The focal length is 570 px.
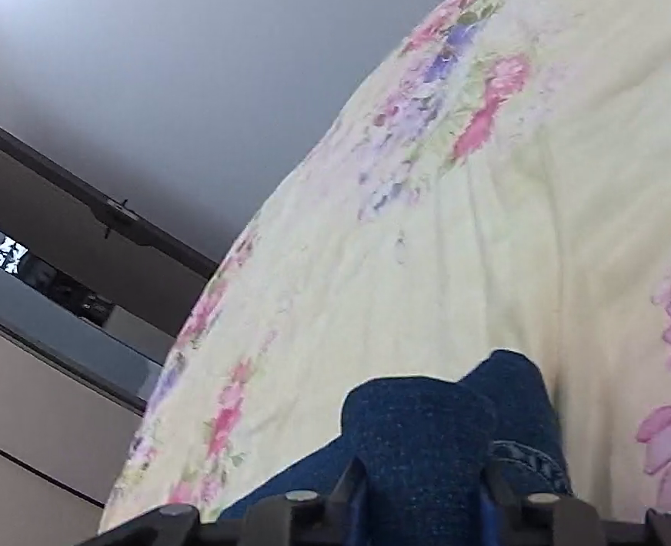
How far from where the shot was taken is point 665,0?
0.287 meters

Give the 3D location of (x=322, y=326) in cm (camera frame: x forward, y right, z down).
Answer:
(52.3, -1.2, 4.8)

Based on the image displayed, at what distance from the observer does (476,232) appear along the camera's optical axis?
35.4 cm

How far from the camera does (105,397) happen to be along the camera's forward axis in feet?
7.113

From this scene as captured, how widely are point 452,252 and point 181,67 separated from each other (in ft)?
7.047

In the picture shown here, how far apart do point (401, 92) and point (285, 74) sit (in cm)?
147.3

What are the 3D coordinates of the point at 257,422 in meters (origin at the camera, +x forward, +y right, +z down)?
(0.542, -0.078, 0.143)

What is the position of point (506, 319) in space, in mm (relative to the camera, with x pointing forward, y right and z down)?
(278, 85, 23)

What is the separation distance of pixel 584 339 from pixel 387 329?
0.195 metres

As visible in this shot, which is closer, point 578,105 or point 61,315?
point 578,105

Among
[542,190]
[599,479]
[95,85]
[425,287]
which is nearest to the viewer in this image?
[599,479]

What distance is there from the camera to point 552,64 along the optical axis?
0.381 m

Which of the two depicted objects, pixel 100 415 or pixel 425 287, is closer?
pixel 425 287

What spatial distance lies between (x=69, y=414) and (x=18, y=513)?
17.81 inches

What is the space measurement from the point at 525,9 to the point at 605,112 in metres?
0.284

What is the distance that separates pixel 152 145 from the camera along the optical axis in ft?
8.311

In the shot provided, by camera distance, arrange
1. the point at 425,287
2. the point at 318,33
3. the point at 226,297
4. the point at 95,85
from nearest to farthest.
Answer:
the point at 425,287 < the point at 226,297 < the point at 318,33 < the point at 95,85

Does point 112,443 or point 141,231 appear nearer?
point 112,443

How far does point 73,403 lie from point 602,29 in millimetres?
2233

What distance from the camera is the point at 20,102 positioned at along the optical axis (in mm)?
2553

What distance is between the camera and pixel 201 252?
2871 millimetres

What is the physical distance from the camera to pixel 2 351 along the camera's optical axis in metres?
2.014

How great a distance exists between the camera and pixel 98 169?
2.726m
